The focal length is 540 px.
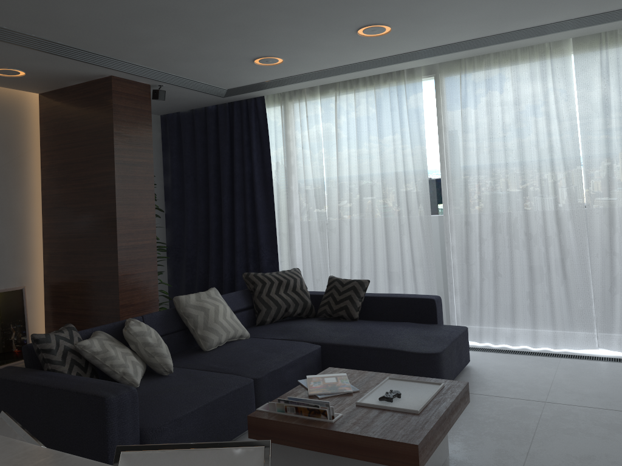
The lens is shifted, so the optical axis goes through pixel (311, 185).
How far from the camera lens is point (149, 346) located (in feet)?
10.5

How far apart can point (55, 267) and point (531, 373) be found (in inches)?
166

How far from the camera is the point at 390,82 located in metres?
5.24

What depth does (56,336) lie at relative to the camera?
113 inches

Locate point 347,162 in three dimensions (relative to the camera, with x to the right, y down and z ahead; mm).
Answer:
(371, -235, 5514)

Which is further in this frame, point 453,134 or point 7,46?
point 453,134

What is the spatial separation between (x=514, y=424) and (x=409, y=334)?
105 cm

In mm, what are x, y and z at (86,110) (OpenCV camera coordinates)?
(-2047, -680, 4894)

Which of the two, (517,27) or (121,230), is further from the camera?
(121,230)

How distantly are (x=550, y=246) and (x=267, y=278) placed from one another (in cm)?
241

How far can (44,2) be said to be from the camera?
10.3 ft

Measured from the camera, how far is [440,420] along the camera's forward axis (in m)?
2.29

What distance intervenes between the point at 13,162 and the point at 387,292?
149 inches

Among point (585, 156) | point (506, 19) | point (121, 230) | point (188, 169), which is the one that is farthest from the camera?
point (188, 169)

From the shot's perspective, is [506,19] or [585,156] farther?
[585,156]

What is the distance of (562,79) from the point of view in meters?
4.45

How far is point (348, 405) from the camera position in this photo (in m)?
2.48

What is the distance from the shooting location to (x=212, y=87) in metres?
5.34

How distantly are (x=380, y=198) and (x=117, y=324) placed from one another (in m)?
2.81

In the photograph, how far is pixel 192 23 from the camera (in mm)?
3591

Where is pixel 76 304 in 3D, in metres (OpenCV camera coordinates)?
(-2.14, 1.10, 4.91)

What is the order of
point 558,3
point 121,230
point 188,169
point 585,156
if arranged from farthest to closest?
point 188,169
point 121,230
point 585,156
point 558,3

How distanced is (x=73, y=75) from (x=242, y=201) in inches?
86.6
